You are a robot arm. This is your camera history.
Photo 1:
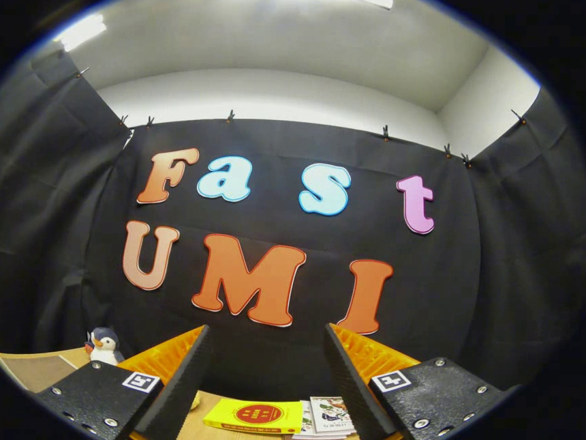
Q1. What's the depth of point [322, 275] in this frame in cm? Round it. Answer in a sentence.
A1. Along the camera's viewing axis, point [322, 275] is 78 centimetres out.

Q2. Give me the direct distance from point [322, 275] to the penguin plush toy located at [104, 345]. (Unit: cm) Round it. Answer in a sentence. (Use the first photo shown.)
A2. The actual distance between point [322, 275] and the penguin plush toy located at [104, 345] is close to 83 centimetres.

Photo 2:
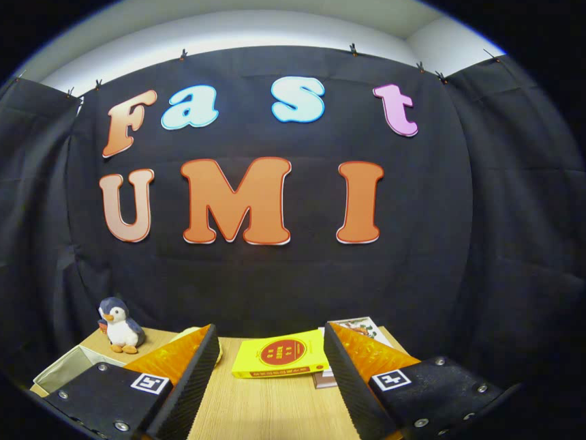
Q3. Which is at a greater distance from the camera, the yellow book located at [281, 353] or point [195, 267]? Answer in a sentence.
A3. Of the yellow book located at [281, 353] and point [195, 267], the more distant from the viewpoint is point [195, 267].

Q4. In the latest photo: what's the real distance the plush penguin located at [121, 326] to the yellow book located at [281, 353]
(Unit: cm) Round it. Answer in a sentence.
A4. The segment joining the plush penguin located at [121, 326] and the yellow book located at [281, 353] has a length of 53 centimetres.

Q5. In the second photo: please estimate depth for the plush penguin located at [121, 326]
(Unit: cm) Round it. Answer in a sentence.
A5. The plush penguin located at [121, 326] lies at roughly 48 centimetres from the camera.

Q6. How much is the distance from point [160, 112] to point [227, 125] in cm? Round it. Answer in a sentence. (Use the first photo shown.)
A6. The distance of point [160, 112] from point [227, 125] is about 93 centimetres.

